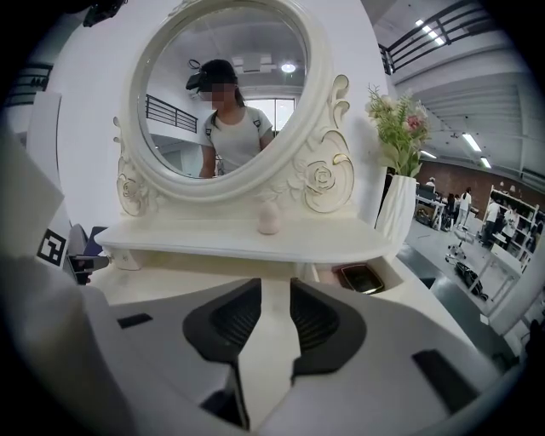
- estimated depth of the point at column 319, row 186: 241 mm
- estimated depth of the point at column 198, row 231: 240 mm
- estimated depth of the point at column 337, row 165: 248 mm
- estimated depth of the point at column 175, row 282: 217 mm
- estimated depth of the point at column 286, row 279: 244 mm
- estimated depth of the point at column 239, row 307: 75 mm
